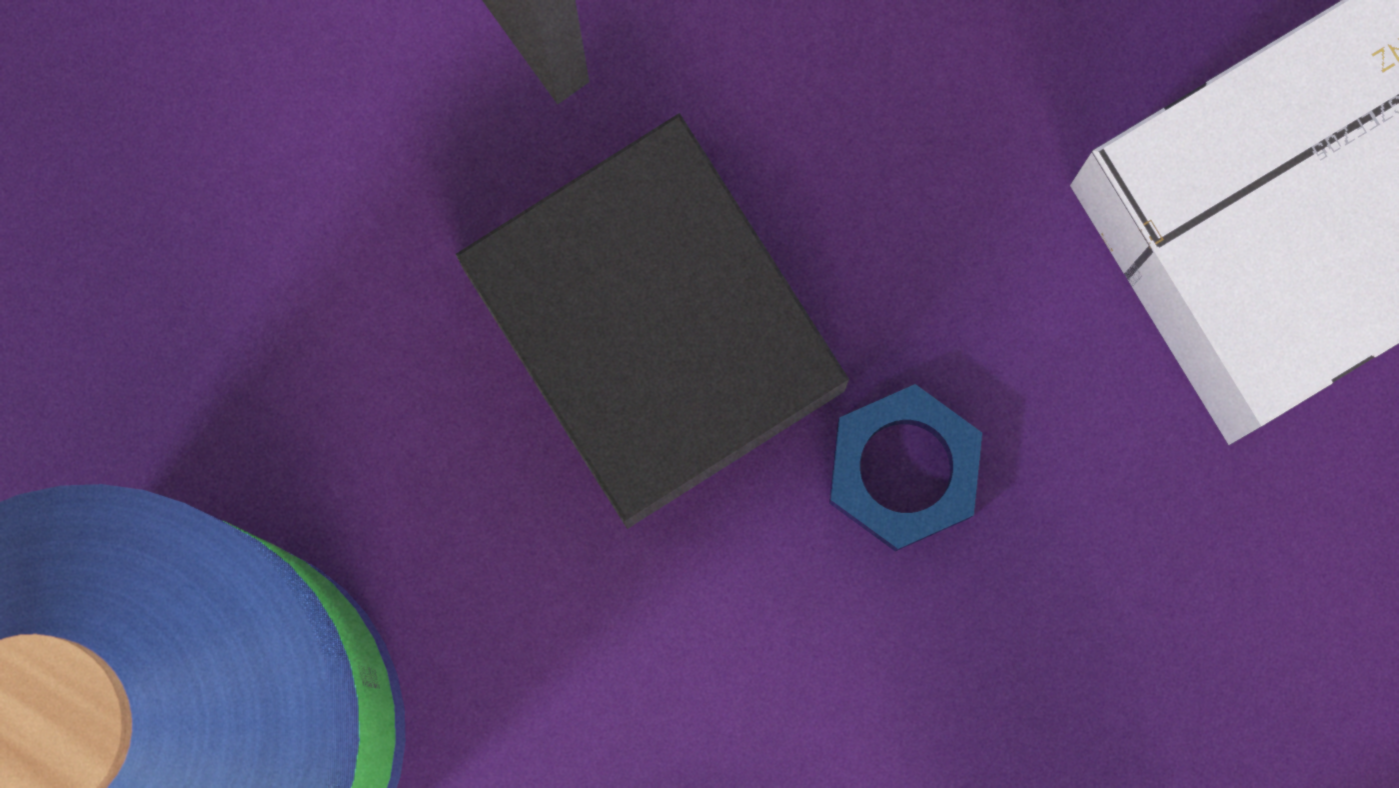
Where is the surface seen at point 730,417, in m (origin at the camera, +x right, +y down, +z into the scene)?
(0.007, 0.005, 1.124)

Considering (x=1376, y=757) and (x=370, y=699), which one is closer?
(x=370, y=699)

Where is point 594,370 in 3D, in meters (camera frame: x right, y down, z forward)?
(-0.023, -0.005, 1.125)

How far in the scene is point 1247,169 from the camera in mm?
1099

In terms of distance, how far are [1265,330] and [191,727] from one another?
30.3 cm

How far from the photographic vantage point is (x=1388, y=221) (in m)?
1.098

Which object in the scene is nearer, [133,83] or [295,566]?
[295,566]

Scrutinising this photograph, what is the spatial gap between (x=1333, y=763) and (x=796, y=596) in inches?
4.99

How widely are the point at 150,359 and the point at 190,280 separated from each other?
0.066 ft

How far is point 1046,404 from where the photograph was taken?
45.89 inches

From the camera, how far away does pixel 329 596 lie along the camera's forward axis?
3.452 ft

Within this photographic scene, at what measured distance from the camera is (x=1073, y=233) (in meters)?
1.168

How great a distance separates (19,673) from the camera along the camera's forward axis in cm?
85.1

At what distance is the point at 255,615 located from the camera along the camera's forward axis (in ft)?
3.009

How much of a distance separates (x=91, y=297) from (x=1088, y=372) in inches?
8.94

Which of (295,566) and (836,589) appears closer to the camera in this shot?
(295,566)

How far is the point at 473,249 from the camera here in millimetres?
1127

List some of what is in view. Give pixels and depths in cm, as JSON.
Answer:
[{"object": "nut", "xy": [934, 422], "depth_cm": 114.8}]
